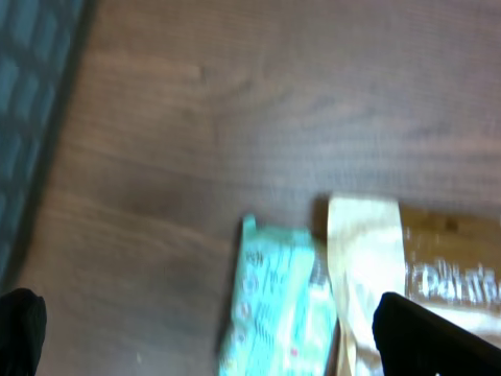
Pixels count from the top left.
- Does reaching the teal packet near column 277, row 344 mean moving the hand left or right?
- Right, as far as I can tell.
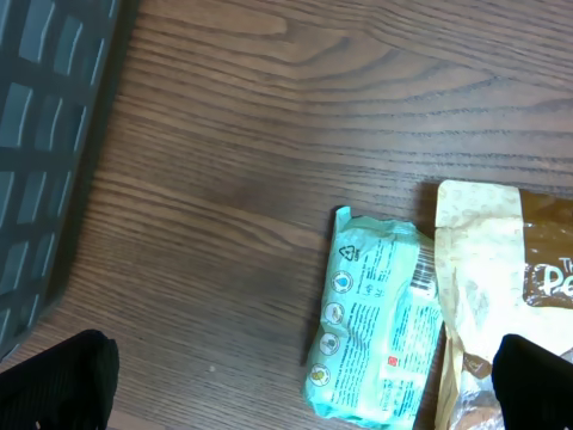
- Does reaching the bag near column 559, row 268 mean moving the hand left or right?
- Right, as far as I can tell.
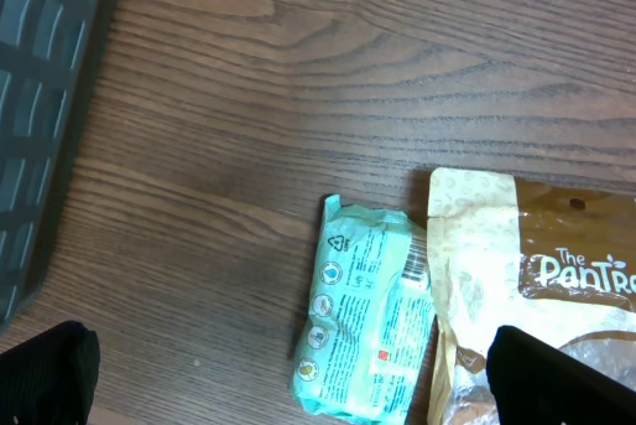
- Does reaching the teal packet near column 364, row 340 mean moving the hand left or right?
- Right, as far as I can tell.
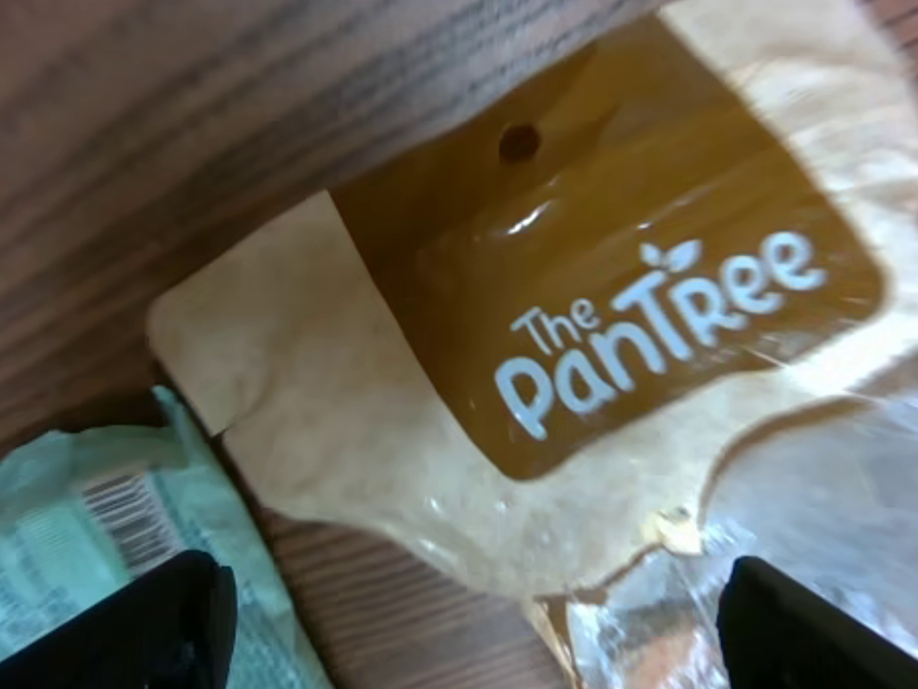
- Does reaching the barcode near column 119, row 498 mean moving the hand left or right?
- Left, as far as I can tell.
